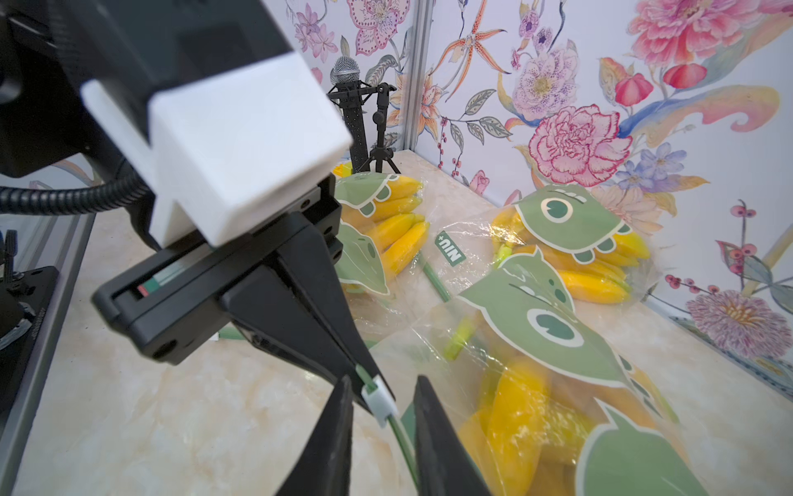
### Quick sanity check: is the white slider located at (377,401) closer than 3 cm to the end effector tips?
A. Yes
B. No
A. Yes

